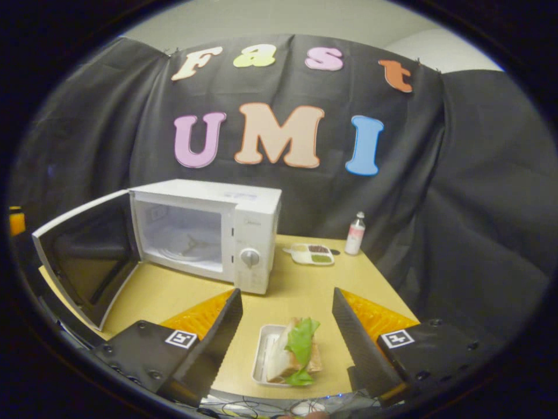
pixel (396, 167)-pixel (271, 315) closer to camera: pixel (271, 315)
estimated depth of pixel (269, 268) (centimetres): 50.2
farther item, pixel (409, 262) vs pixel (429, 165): pixel (409, 262)
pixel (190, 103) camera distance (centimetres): 66.7
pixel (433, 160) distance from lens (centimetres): 66.9
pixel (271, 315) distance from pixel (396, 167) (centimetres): 84.2
